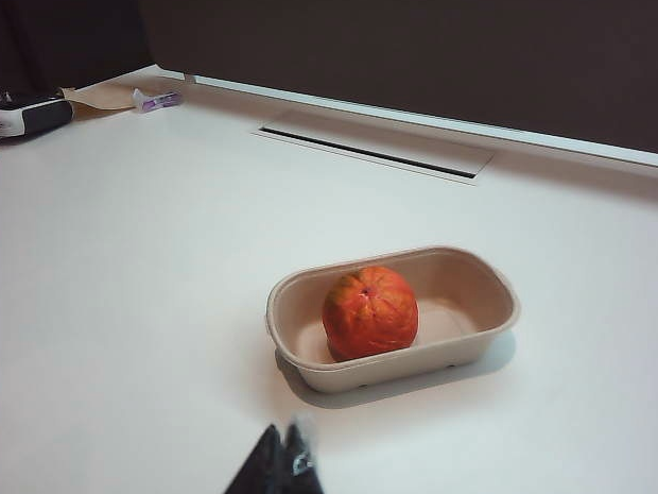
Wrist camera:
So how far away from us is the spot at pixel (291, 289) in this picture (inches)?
15.8 inches

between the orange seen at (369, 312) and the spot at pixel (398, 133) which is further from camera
the spot at pixel (398, 133)

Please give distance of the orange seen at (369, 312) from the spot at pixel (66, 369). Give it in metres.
0.256 metres

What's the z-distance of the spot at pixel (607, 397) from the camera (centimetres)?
34.8 centimetres

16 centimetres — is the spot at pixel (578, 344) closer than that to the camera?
no

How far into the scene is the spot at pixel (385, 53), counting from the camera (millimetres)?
748 millimetres

